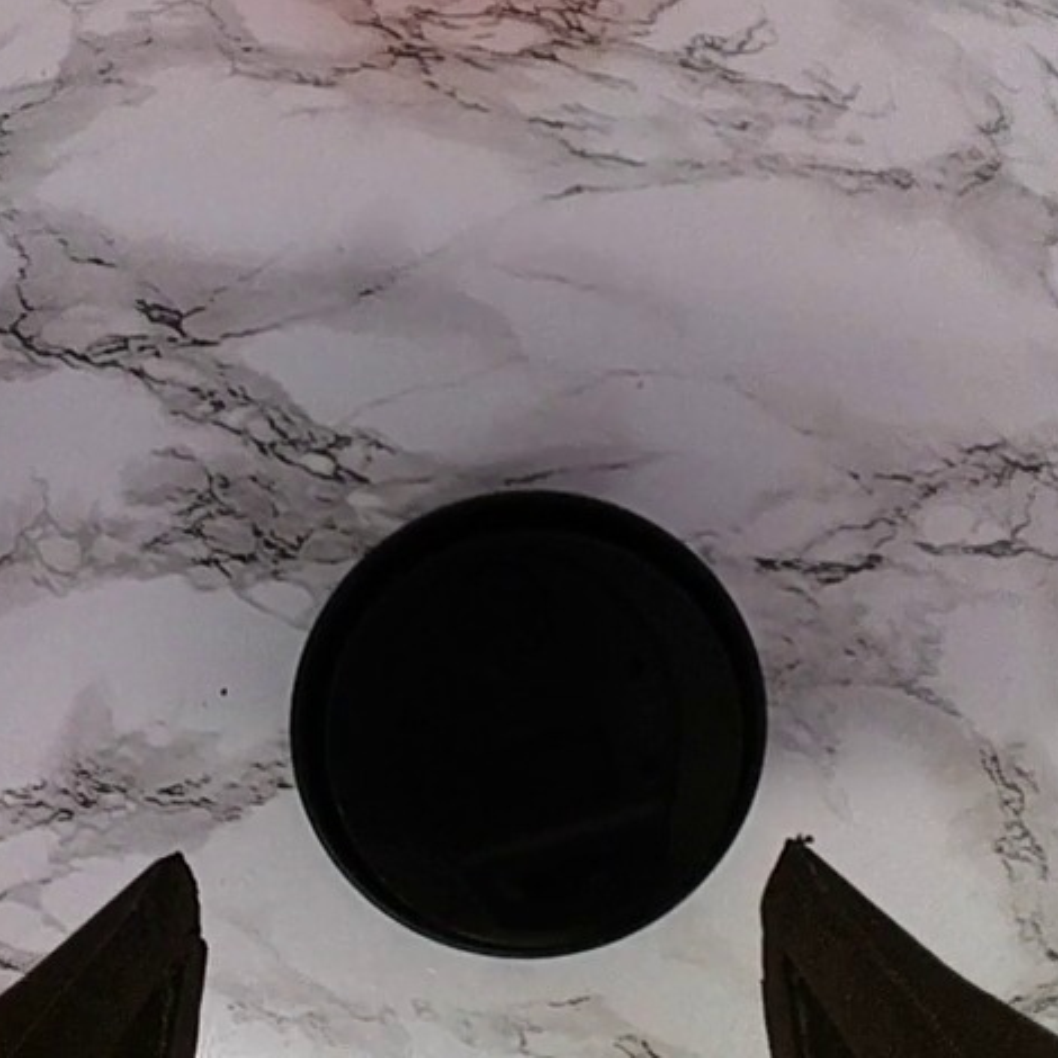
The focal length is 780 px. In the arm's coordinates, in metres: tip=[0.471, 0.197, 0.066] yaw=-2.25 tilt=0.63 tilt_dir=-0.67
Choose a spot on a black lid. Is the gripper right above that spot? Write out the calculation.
Black lid: at (530, 714)
Spot straight below the gripper: (482, 850)
Gap right in the picture ≈ 0.008 m
Gap up in the picture ≈ 0.023 m
Picture right, in the arm's axes = (cos(yaw), sin(yaw)) = (cos(-2.25), sin(-2.25)) = (-0.628, -0.778)
Picture up, in the arm's axes = (-sin(yaw), cos(yaw)) = (0.778, -0.628)
Move = gap right × picture right + gap up × picture up = 0.008 × (-0.628, -0.778) + 0.023 × (0.778, -0.628) = (0.013, -0.021) m
Goal = tip + move = (0.471, 0.197) + (0.013, -0.021) = (0.484, 0.176) m
Length of the move = √(0.013² + (-0.021)²) = 0.025 m
Lined up (within 0.02 m)? 0.025 ≥ 0.02, so no
